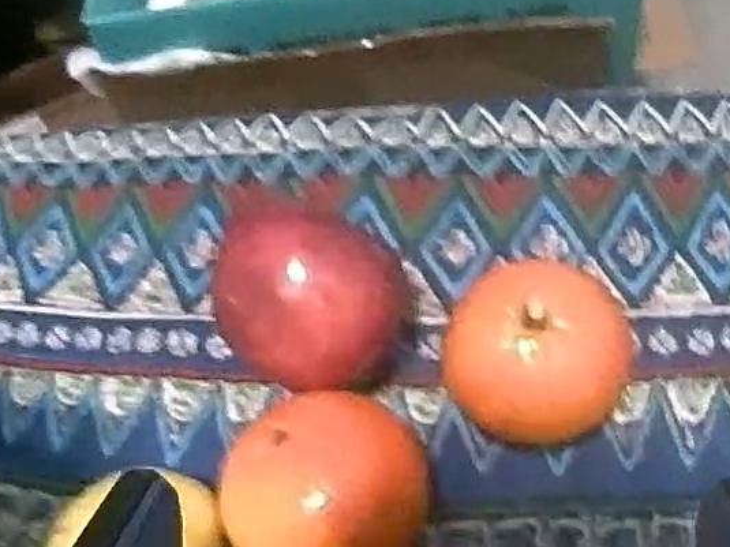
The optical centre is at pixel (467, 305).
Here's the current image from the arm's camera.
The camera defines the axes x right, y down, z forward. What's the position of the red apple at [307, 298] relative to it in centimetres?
(-4.0, 0.8, 26.5)
